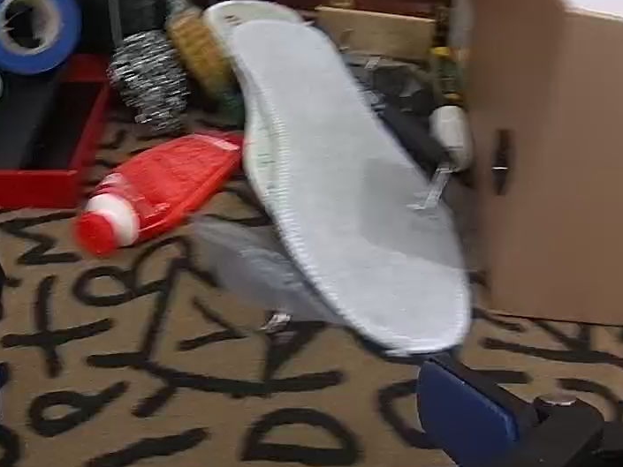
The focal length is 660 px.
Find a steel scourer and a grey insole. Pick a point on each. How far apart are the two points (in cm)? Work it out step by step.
Steel scourer: pixel (151, 77), depth ≈ 32.5 cm
Grey insole: pixel (337, 169), depth ≈ 27.9 cm
Gap across the image ≈ 9.7 cm
Depth gap = 32.5 − 27.9 = 4.6 cm
Distance = √(gap across the image² + depth gap²) = √(9.7² + 4.6²) = 10.7 cm
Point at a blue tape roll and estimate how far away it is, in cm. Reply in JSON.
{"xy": [27, 24], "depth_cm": 35.6}
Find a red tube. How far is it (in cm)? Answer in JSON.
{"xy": [169, 187], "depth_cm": 27.8}
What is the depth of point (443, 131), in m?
0.318
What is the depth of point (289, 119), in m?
0.301
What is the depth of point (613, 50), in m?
0.164
